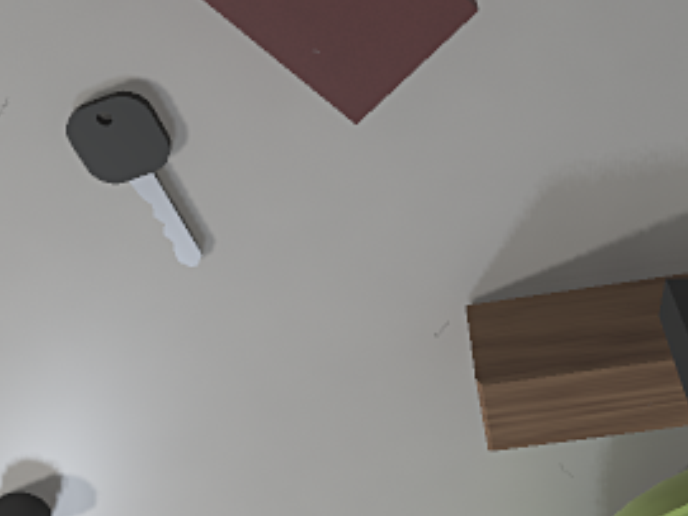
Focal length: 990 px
For this image, is the camera closer to the key at pixel x=130, y=158 or not, when compared with point x=283, y=382? (yes/no) Answer: yes
distance from camera to point x=615, y=179 (metres)? Answer: about 0.263 metres
What depth would a depth sensor at the camera report for point x=265, y=235 (metres)? Answer: about 0.277 metres
From where this photo was taken, how far away is point x=151, y=392 (metres)? Answer: about 0.313 metres
How far does point x=331, y=158 lie from the point of view of this shot (metres)? Answer: about 0.261 metres
Along the viewing direction, how far away is point x=166, y=39 (metres)? Answer: about 0.241 metres
For the log: distance between the key at pixel x=130, y=158 and point x=283, y=382 (metres)? Answer: about 0.090 metres
